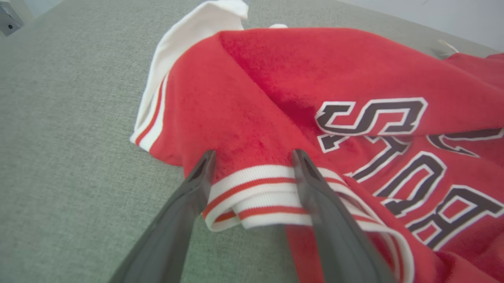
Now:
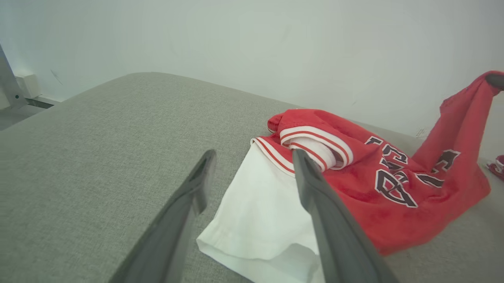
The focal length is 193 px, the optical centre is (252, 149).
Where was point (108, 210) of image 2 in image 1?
[99, 169]
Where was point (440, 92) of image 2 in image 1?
out of view
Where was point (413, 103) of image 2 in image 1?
out of view
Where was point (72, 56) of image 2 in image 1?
out of view
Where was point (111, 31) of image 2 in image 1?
out of view
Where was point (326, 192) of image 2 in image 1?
on the gripper
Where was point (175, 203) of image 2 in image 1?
on the gripper
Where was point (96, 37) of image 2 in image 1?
out of view
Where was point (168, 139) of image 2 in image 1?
hidden
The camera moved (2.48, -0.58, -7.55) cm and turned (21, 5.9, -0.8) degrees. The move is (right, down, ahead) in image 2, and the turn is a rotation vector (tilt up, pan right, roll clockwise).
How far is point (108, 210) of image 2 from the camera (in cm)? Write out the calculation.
In image 1: (99, 169)
Lens distortion: small
Corrected for the turn = (99, 169) rotated by (-21, -5.9, 0.8) degrees = (41, 251)
Disparity in x = 41 − 108 = -67 px
Pixels from centre = 41 − 252 = -211 px
Depth = (focal length × move right − pixels from centre × move ahead) ÷ disparity = (193 × 2.48 − (-211) × (-7.55)) ÷ (-67) = (478.64 − 1593.05) ÷ (-67) = -1114.41 ÷ (-67) = 16.6 cm
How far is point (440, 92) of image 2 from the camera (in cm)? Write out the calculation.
In image 1: out of view, so can't triangulate
Estimated depth ≈ 55.6 cm
